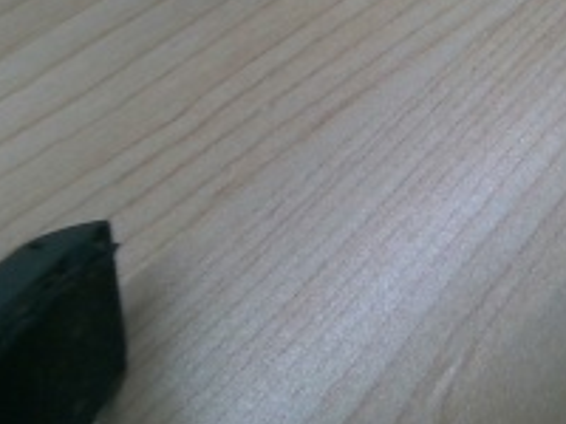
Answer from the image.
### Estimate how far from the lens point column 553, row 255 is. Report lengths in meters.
about 0.100 meters

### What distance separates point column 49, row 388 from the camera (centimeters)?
about 7.2 centimeters

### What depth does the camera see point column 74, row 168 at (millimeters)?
about 116 millimeters

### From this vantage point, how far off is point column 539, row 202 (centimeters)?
about 10.4 centimeters

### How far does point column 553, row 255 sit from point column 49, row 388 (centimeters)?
about 7.8 centimeters

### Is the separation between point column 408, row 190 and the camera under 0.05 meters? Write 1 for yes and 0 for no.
0

